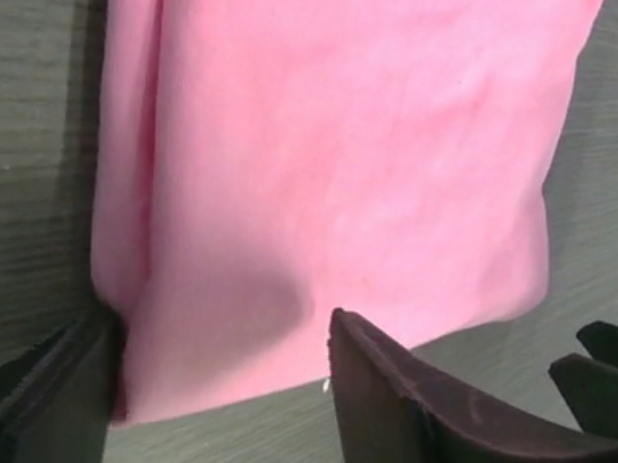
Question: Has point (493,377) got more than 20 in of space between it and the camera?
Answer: Nope.

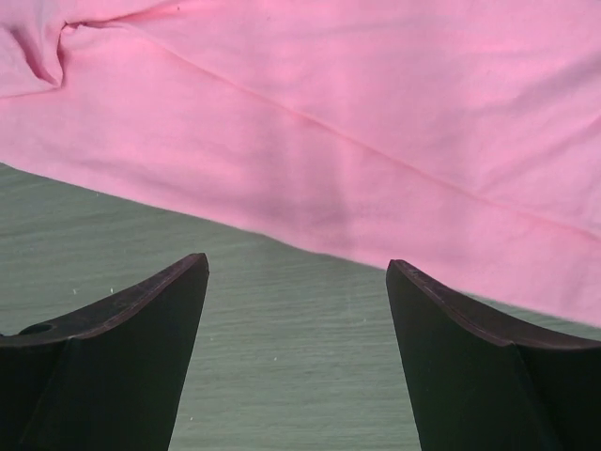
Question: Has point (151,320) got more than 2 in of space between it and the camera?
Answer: Yep.

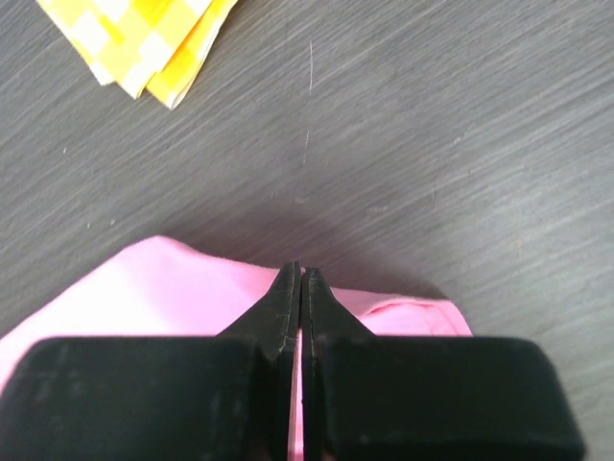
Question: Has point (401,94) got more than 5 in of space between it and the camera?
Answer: Yep.

